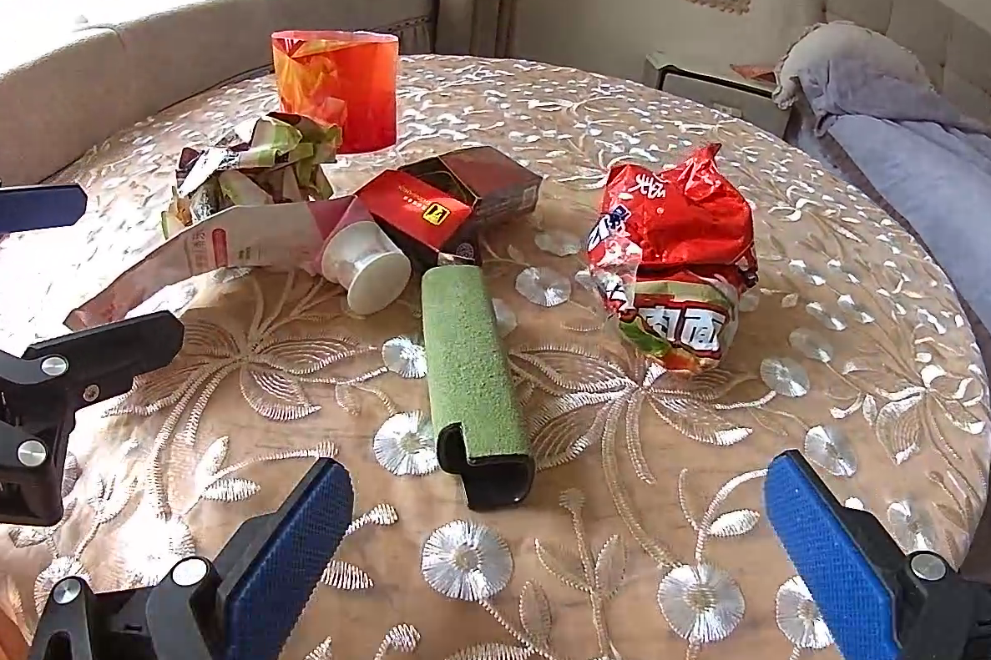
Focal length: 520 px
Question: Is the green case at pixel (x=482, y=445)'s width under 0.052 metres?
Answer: yes

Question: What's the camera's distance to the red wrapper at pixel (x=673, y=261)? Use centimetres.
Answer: 18.9 centimetres

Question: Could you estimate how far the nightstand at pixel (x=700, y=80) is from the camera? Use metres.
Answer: 1.439 metres

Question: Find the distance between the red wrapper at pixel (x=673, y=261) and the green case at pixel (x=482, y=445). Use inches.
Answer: 4.1 inches

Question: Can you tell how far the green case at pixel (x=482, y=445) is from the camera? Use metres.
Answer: 0.126 metres

